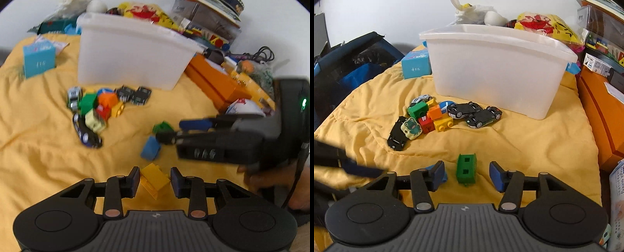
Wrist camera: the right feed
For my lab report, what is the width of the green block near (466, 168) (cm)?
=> 2.3 centimetres
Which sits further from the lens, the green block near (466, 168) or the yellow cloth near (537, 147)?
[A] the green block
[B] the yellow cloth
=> [B]
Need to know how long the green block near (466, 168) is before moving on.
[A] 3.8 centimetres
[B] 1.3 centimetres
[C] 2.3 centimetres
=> [A]
